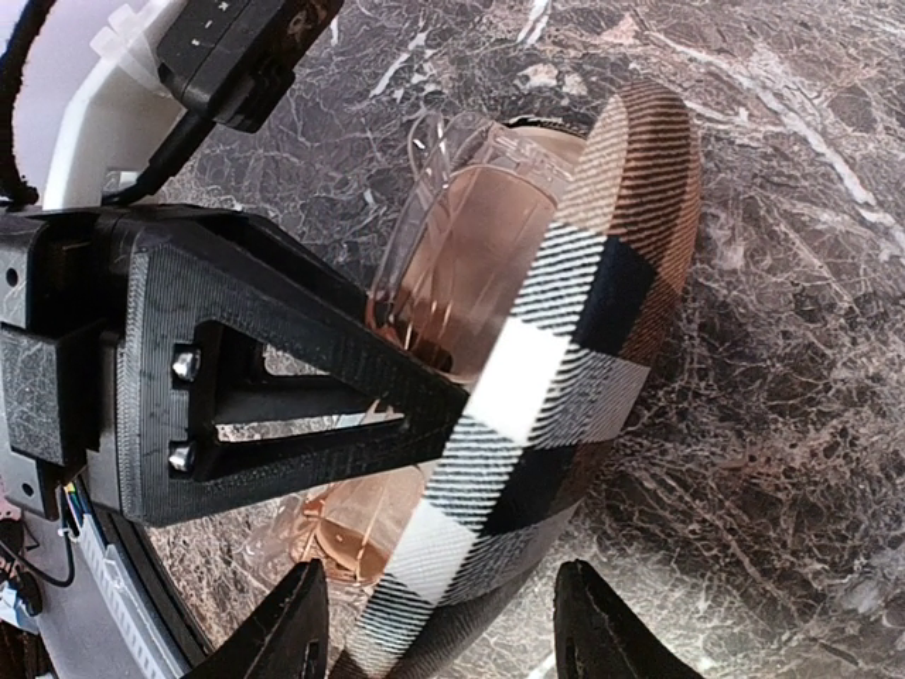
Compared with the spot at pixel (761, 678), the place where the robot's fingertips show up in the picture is higher.
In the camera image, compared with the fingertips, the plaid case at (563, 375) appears higher.
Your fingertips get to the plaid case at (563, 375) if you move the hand 2 cm to the right, 5 cm up and 0 cm back.
